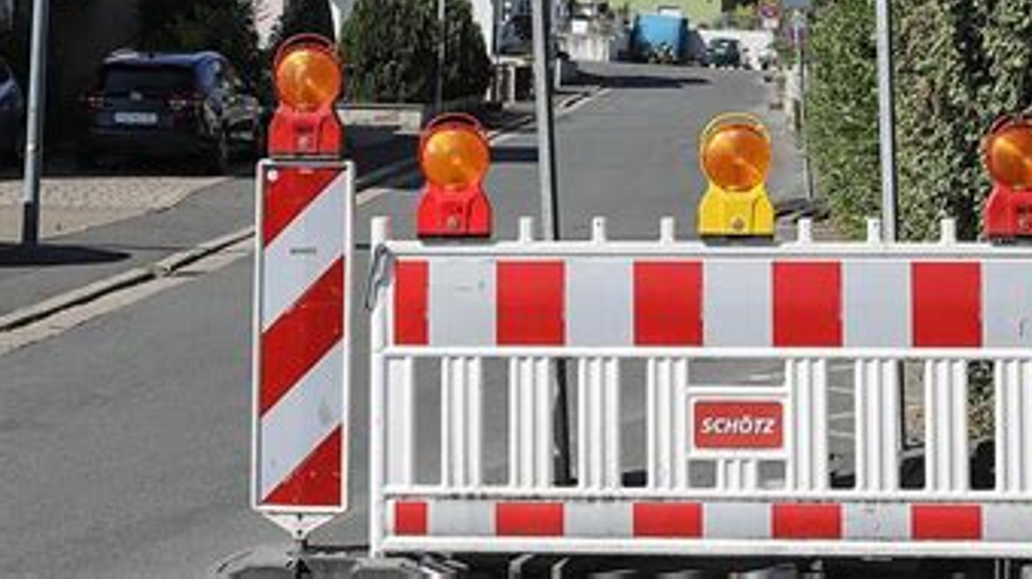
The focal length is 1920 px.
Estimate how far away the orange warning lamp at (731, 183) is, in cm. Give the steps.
Endpoints: (736, 113), (736, 238)
Actual size ≈ 33.3 cm
Size in pixels = 238 - 113 = 125 px
Depth = focal length × actual size / size in pixels = 1920 × 33.3 / 125 = 511.5 cm
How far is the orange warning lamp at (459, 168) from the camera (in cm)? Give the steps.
Endpoints: (454, 113), (454, 238)
Actual size ≈ 34.2 cm
Size in pixels = 238 - 113 = 125 px
Depth = focal length × actual size / size in pixels = 1920 × 34.2 / 125 = 525.3 cm
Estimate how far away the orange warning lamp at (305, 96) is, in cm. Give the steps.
Endpoints: (305, 34), (305, 158)
Actual size ≈ 35.4 cm
Size in pixels = 158 - 34 = 124 px
Depth = focal length × actual size / size in pixels = 1920 × 35.4 / 124 = 548.1 cm
